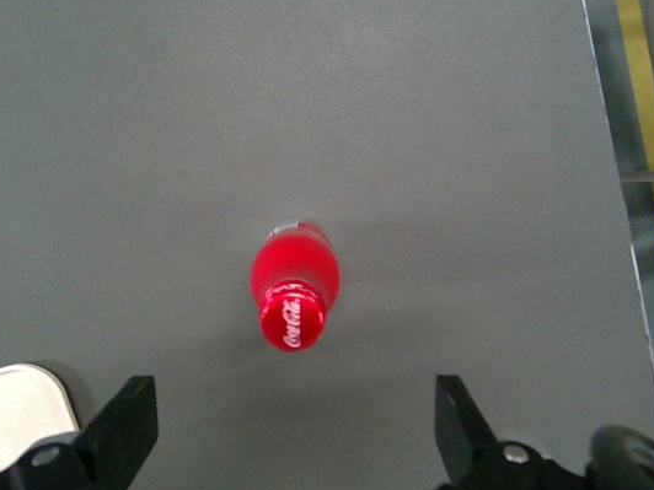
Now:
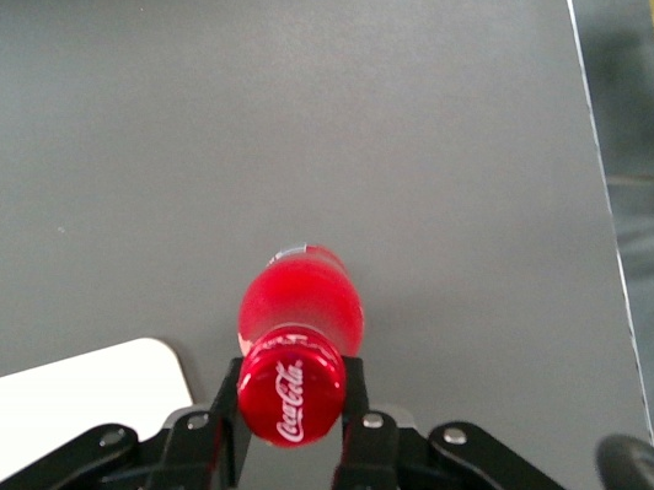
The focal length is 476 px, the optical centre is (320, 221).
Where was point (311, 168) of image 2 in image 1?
[247, 129]
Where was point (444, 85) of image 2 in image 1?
[420, 21]
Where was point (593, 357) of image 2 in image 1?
[611, 372]
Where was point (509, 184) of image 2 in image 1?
[504, 150]
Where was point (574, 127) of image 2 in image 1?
[583, 77]
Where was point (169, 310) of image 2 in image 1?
[53, 323]
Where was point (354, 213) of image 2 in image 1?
[305, 188]
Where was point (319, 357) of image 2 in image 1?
moved
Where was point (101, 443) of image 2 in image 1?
on the gripper
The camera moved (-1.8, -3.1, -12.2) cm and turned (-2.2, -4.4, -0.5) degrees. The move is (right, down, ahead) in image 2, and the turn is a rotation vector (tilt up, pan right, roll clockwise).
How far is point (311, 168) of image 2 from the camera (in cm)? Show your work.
In image 1: (247, 129)
Lens distortion: small
With the camera's turn undone = (247, 129) rotated by (2.2, 4.4, 0.5) degrees = (284, 110)
Shift in y = 110 - 168 = -58 px
Pixels from centre = 110 - 221 = -111 px
Depth = (focal length * move down - pixels from centre * move ahead) / shift = (476 * (-3.1) - (-111) * (-12.2)) / (-58) = (-1475.6 - 1354.2) / (-58) = -2829.8 / (-58) = 48.8 cm
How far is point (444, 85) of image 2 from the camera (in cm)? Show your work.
In image 1: (420, 21)
Lens distortion: small
With the camera's turn undone = (420, 21) rotated by (2.2, 4.4, 0.5) degrees = (463, -4)
Shift in y = -4 - 85 = -89 px
Pixels from centre = -4 - 221 = -225 px
Depth = (focal length * move down - pixels from centre * move ahead) / shift = (476 * (-3.1) - (-225) * (-12.2)) / (-89) = (-1475.6 - 2745) / (-89) = -4220.6 / (-89) = 47.4 cm
